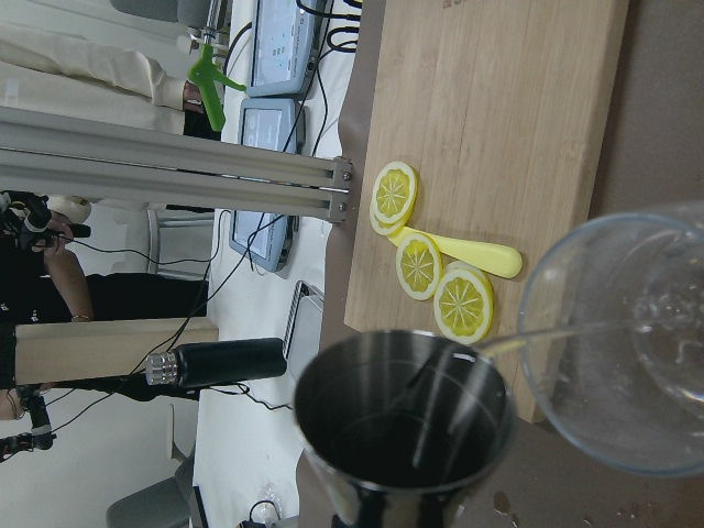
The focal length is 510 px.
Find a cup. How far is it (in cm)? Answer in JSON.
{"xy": [404, 415], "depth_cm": 18.3}
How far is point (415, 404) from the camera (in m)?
0.18
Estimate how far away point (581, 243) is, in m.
0.14
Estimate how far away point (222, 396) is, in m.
1.17
